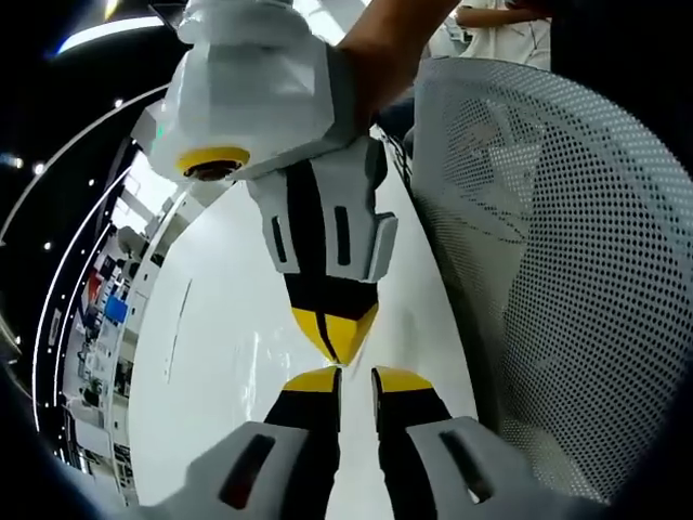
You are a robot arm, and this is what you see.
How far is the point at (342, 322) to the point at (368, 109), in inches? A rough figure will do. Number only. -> 4
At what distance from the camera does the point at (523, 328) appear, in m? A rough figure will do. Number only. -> 0.11
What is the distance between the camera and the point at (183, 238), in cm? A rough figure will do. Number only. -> 87
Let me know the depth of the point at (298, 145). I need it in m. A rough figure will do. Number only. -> 0.07
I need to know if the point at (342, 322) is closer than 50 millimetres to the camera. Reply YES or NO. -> NO
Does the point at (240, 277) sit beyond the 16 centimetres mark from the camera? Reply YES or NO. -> YES
